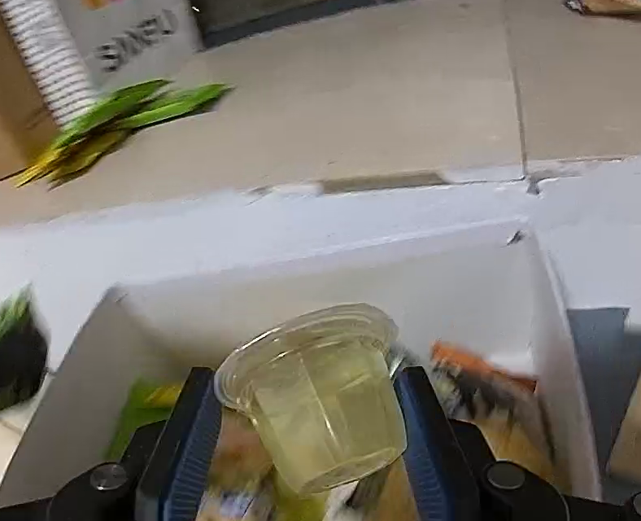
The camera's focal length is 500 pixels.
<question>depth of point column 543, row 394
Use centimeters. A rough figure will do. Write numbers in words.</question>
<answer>twenty-five centimetres</answer>
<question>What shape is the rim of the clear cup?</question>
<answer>The rim of the clear cup is round.</answer>
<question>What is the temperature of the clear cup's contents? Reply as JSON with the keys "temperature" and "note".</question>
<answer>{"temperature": null, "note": "I can't tell the temperature from a photo."}</answer>
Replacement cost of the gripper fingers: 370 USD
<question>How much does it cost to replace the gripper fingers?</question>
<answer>370 USD</answer>
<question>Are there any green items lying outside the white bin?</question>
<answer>Yes, there are.</answer>
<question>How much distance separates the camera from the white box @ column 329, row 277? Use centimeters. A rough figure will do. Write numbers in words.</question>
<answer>thirty centimetres</answer>
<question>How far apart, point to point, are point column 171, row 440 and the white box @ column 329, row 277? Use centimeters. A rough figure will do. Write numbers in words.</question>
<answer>twenty-two centimetres</answer>
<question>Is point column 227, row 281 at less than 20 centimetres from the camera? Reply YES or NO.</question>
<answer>NO</answer>
